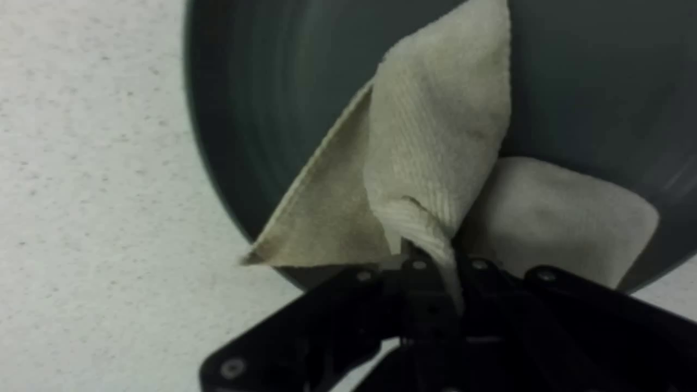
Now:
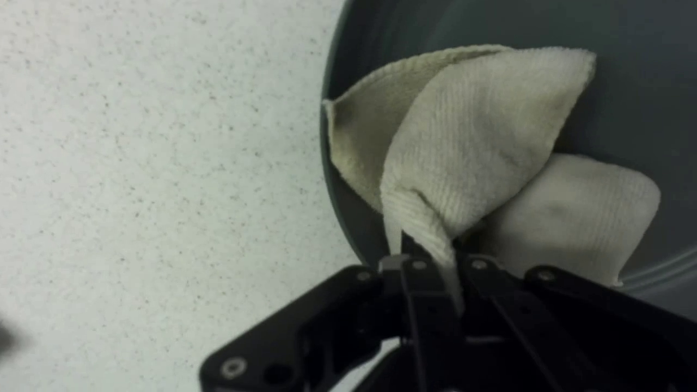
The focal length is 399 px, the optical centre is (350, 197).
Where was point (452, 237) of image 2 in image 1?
on the gripper
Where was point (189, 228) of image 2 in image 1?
[94, 207]
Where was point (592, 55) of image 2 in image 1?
[508, 13]
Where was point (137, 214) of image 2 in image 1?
[33, 192]
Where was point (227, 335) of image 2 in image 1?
[149, 322]
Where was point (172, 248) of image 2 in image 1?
[77, 229]
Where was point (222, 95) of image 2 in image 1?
[115, 55]
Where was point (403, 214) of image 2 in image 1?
moved
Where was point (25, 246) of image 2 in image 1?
out of view
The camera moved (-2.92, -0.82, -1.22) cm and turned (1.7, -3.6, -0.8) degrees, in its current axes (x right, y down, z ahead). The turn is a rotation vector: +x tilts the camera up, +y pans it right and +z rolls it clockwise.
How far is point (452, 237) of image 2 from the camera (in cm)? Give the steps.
Match in image 1: it moves with the camera, so can't triangulate
Depth ≈ 15.2 cm
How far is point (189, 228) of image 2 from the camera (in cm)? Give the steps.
Match in image 1: (94, 207)
Lens distortion: small
Without the rotation = (94, 207) rotated by (-1.7, 3.6, 0.8) degrees = (128, 215)
Parallax in x = 128 − 189 = -61 px
Pixels from centre = 128 − 350 = -222 px
Depth = (focal length × move right − pixels from centre × move ahead) ÷ parallax = (399 × (-2.92) − (-222) × (-1.22)) ÷ (-61) = (-1165.08 − 270.84) ÷ (-61) = -1435.92 ÷ (-61) = 23.5 cm
